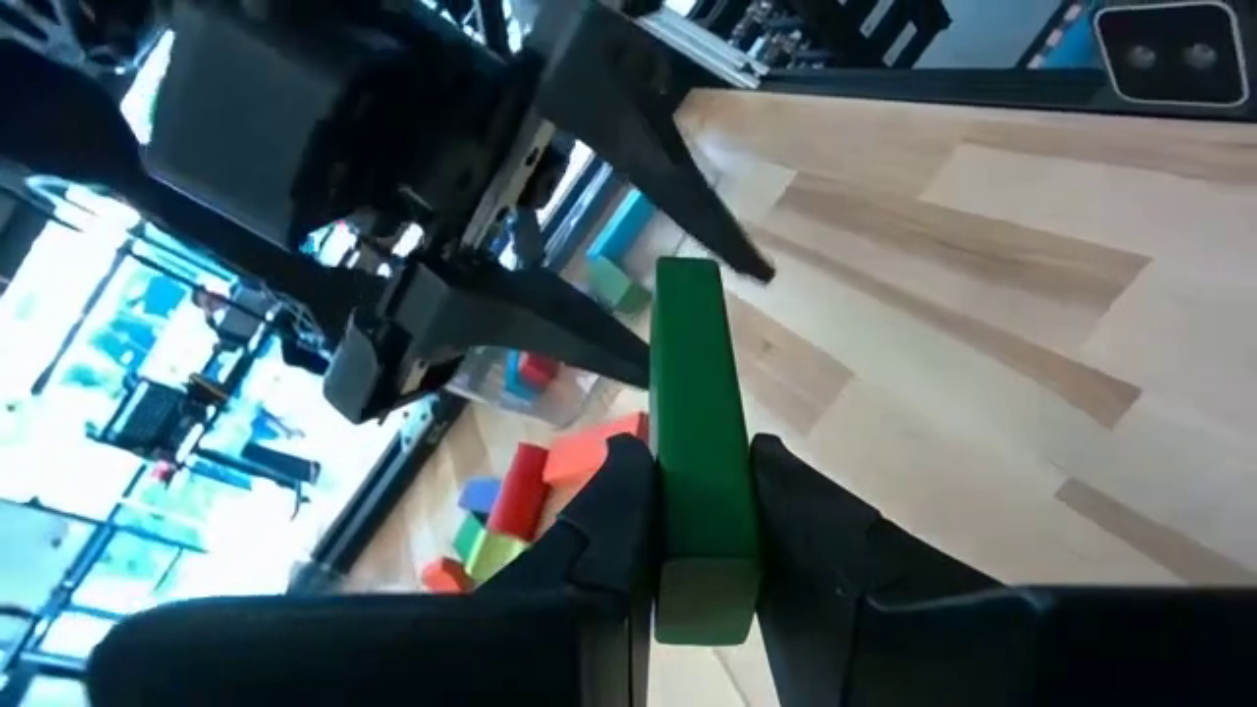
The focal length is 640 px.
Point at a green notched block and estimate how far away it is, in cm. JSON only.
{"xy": [710, 578], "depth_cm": 8.4}
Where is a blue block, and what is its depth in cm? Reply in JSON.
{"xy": [621, 228], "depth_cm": 51.3}
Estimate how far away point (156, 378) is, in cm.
347.0
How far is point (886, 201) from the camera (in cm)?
32.5
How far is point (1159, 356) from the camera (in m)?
0.200
